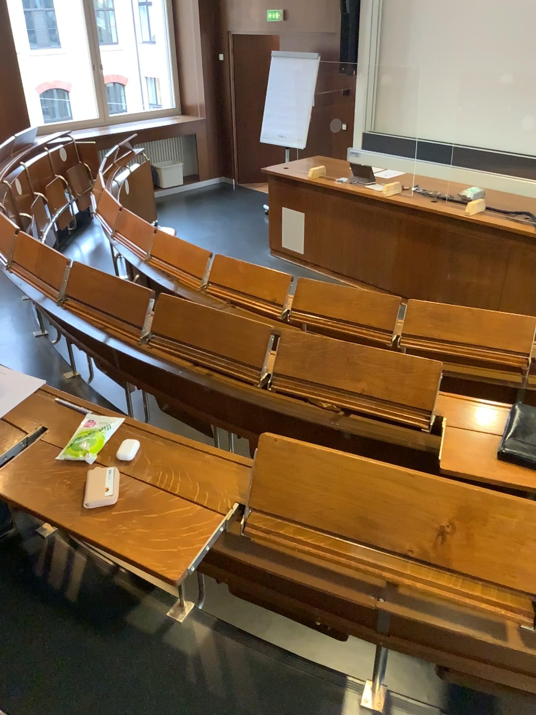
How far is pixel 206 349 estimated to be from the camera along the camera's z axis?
7.35 ft

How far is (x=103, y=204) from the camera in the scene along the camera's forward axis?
4.28m

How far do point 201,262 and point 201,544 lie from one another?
2.31m

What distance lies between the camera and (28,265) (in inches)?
118

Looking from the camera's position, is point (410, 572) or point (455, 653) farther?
point (455, 653)

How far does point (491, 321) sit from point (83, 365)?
2.29 metres

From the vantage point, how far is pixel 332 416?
2.11 m

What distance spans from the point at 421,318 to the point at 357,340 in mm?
326

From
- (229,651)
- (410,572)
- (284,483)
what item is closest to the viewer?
(410,572)

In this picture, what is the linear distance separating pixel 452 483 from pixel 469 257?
13.3 feet

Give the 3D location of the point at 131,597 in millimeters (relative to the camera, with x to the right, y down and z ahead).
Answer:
(-451, 824, 1979)

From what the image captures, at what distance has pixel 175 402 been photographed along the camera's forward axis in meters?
2.81

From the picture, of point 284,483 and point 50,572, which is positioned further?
point 50,572

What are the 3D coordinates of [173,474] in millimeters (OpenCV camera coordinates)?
(-216, 288, 1372)

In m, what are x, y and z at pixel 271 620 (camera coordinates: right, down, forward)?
(0.01, 0.97, 2.14)

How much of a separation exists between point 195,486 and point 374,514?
0.42 metres

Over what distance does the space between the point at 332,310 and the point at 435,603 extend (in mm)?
1844

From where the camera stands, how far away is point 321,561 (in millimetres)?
1216

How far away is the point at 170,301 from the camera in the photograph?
7.86ft

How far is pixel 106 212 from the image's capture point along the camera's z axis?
4.22 metres

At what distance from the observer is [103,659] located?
1794mm

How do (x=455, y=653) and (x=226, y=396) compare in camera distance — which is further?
(x=226, y=396)

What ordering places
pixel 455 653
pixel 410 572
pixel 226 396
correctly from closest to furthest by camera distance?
pixel 410 572, pixel 455 653, pixel 226 396
